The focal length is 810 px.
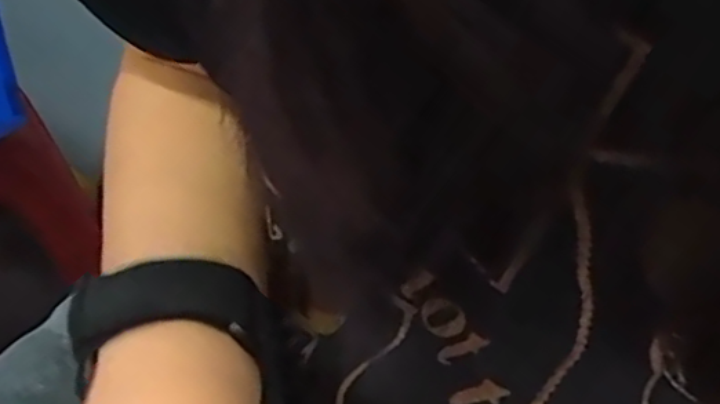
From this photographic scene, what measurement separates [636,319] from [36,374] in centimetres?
31.9

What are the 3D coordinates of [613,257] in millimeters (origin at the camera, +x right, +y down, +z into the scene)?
(54, 12, 177)

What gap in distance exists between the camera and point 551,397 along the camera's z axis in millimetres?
197

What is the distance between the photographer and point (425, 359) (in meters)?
0.232

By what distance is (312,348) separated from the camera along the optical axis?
0.266m

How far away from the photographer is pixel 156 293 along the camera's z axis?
0.705ft

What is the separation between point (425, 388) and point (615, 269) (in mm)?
72

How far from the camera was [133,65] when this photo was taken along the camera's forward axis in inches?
12.15

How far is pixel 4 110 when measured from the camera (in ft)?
2.221

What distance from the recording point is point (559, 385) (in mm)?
197

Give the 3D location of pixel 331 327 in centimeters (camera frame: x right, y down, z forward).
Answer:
(-1.0, 4.2, 27.0)

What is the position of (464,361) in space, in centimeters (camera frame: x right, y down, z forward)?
(2.8, 4.4, 22.2)

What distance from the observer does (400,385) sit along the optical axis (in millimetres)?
235

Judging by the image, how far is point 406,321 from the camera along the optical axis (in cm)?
24.5

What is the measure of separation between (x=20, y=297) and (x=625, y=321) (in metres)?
1.321

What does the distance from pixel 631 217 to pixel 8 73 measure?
2.008 ft

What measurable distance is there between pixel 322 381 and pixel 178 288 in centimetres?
6.9
